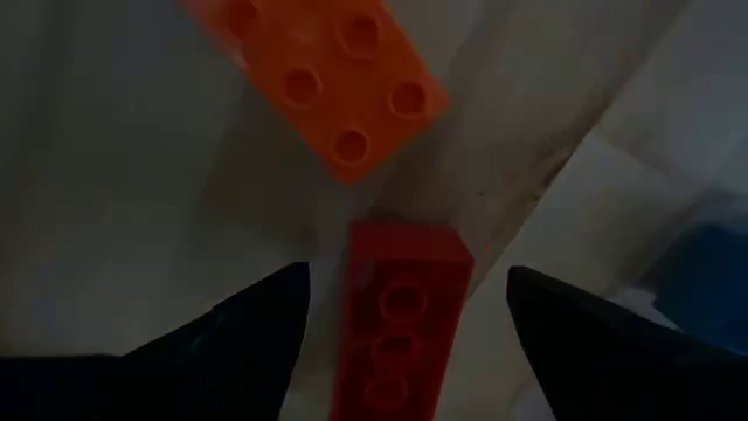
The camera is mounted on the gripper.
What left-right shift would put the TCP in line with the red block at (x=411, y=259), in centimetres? Something like 0.2 cm to the left.
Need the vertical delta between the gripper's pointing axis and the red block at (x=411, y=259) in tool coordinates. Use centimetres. Estimate: 1.2 cm up.
